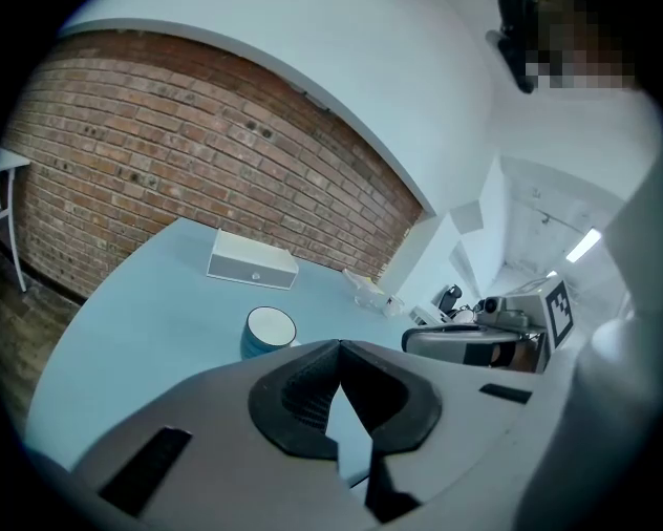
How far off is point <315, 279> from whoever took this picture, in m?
Point <315, 279> sits about 0.665 metres away.
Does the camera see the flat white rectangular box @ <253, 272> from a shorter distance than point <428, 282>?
yes
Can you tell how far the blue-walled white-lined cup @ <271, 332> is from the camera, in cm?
It's 20.6 centimetres away.
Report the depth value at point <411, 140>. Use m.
I'd estimate 0.579 metres.
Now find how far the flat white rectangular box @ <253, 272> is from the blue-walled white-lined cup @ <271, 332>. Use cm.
They're about 23.6 centimetres apart.
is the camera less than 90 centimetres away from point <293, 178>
yes
